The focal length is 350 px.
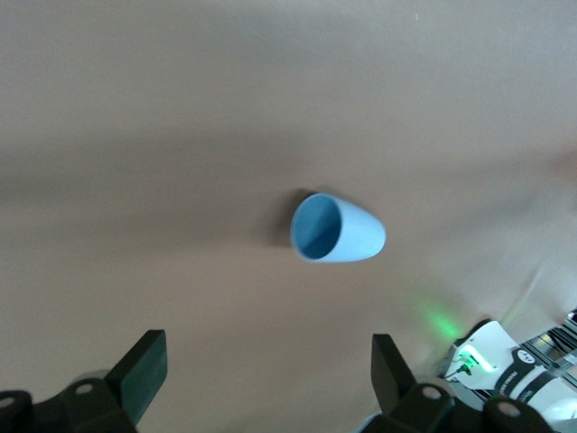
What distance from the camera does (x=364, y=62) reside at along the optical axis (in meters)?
0.362

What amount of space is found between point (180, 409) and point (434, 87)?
1.849ft

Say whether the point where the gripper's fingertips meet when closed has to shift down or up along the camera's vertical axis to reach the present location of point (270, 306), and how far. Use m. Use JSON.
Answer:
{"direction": "down", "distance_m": 0.058}

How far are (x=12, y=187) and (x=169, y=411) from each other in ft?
1.265

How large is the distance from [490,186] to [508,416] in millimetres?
597

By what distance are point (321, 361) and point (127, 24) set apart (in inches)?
22.75

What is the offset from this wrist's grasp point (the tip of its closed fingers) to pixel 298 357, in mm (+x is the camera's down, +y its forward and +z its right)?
(171, 429, 23)

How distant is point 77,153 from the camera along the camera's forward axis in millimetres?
280

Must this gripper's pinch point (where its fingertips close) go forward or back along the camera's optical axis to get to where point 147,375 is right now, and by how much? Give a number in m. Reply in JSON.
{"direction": "back", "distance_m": 0.033}

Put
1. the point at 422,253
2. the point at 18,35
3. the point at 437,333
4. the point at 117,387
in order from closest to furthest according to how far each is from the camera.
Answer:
the point at 117,387
the point at 18,35
the point at 422,253
the point at 437,333

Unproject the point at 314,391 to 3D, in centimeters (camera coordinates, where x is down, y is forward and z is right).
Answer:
(33.6, 68.2, 4.5)

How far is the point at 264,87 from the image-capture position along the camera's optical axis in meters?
0.326

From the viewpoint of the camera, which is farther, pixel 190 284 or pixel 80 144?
pixel 190 284

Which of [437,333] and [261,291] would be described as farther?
[437,333]

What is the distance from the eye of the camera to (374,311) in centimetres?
63.3

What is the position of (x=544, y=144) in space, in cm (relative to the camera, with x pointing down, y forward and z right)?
(-13.5, 61.6, 45.0)

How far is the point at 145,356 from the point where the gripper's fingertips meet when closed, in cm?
5.7

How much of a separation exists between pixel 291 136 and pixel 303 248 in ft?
0.433

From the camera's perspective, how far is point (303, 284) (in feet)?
1.641

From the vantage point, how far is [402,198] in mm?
506

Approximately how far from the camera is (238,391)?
561 millimetres

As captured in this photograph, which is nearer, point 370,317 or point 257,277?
point 257,277

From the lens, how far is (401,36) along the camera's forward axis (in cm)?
36.7

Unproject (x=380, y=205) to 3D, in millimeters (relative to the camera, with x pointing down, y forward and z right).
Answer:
(-21, 491, 126)

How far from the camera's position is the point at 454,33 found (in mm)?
398

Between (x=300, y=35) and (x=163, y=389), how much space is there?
1.530ft

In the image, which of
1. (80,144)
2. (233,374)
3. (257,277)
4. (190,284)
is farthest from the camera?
(233,374)
